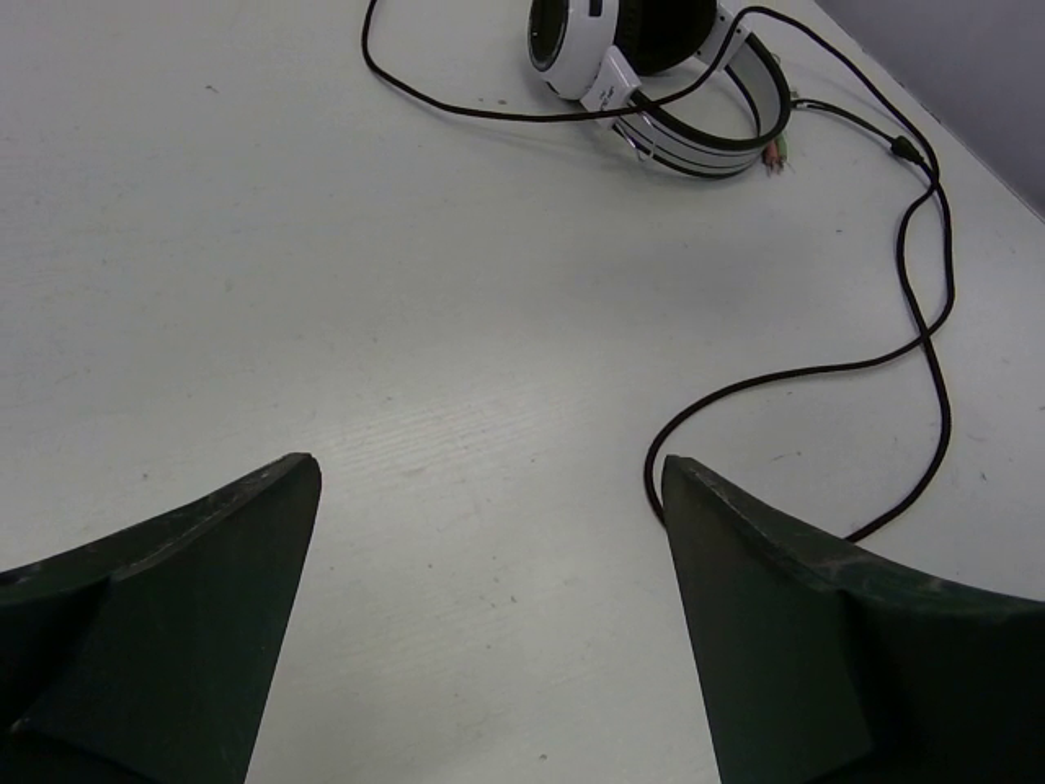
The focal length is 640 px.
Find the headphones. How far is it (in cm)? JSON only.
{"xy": [593, 48], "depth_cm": 42.9}
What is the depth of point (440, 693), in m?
0.273
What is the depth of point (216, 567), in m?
0.101
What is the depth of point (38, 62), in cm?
43.0
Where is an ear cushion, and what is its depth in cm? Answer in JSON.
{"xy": [662, 33], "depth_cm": 49.6}
